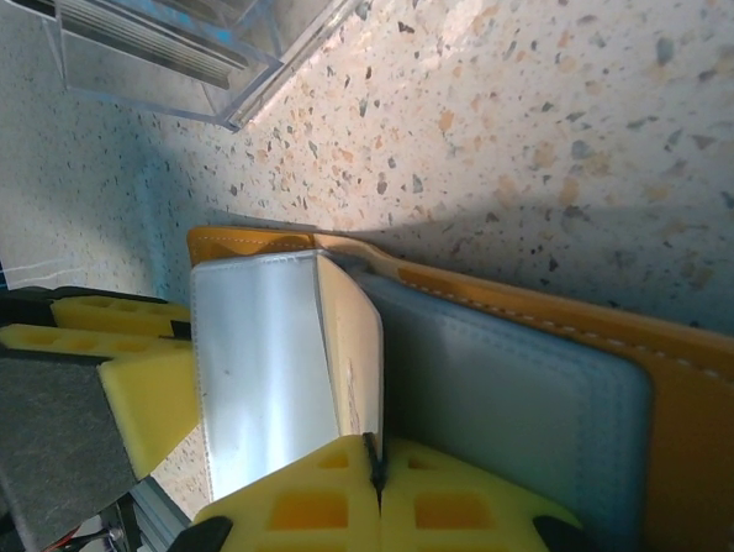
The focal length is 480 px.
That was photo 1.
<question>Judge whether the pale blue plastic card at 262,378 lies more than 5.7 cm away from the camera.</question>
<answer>yes</answer>
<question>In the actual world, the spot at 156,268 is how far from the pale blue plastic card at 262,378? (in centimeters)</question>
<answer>10.4 cm</answer>
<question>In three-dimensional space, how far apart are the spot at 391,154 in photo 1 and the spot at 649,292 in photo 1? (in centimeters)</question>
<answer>5.4 cm</answer>
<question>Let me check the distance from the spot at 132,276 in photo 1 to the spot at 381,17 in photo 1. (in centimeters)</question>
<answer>19.1 cm</answer>
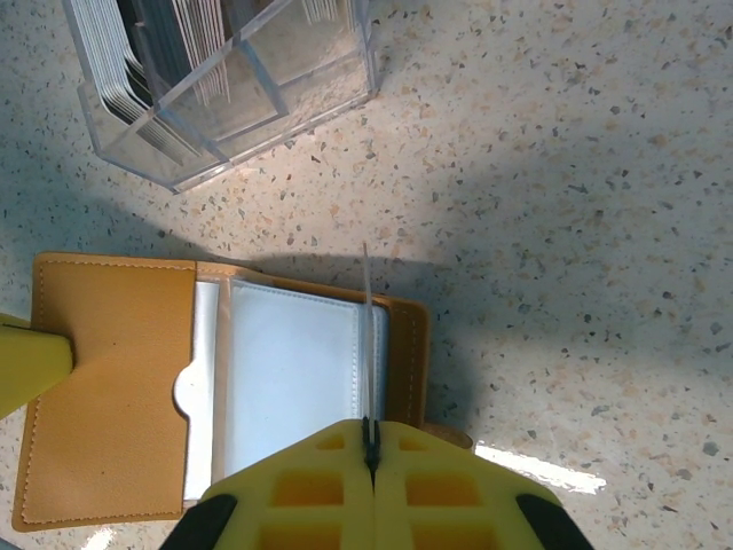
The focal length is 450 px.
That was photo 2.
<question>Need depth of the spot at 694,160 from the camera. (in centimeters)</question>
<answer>11.7 cm</answer>
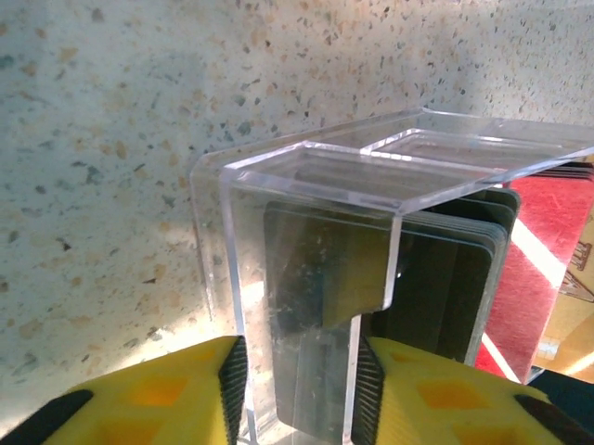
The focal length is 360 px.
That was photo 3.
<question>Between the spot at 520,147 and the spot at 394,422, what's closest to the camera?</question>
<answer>the spot at 394,422</answer>
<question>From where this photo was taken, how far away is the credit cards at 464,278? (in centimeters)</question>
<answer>7.8 cm</answer>
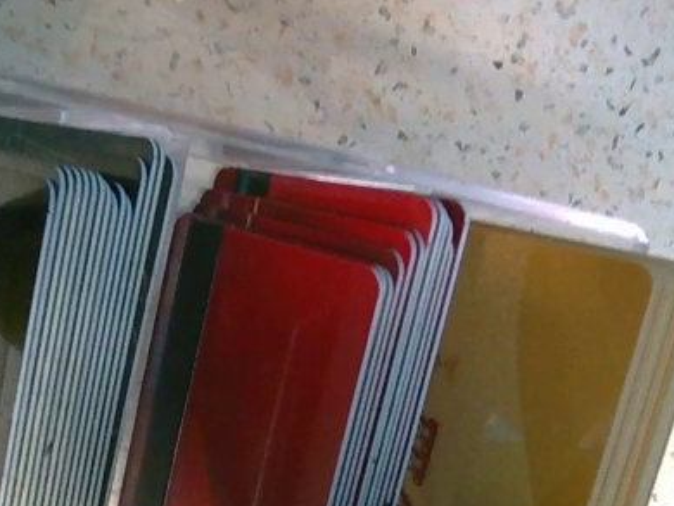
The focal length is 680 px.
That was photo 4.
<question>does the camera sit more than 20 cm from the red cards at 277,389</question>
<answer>no</answer>
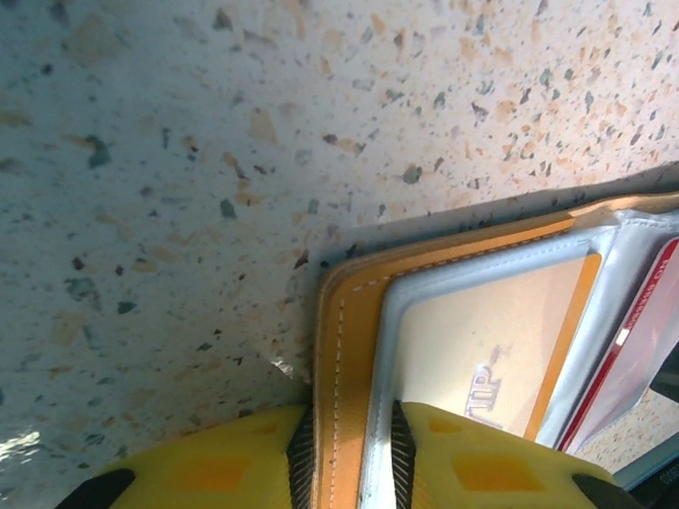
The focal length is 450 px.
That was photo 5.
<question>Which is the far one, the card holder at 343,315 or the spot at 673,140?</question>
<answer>the spot at 673,140</answer>
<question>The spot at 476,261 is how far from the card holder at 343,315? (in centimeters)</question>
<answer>2.7 cm</answer>
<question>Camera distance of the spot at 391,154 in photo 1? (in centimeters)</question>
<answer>10.0 cm</answer>
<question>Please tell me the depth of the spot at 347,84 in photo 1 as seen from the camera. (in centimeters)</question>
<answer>10.4 cm</answer>
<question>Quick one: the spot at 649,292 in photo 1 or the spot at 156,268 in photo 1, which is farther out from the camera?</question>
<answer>the spot at 156,268 in photo 1</answer>
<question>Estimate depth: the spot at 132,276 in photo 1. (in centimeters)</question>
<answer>23.6 cm</answer>
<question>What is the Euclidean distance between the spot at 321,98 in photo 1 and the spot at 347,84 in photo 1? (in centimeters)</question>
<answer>0.9 cm</answer>
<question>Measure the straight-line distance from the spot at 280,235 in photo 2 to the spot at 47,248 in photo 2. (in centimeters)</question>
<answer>13.2 cm</answer>
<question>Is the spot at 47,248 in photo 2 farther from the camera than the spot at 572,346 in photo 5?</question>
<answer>yes</answer>
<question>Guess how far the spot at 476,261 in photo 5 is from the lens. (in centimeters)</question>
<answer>8.2 cm</answer>
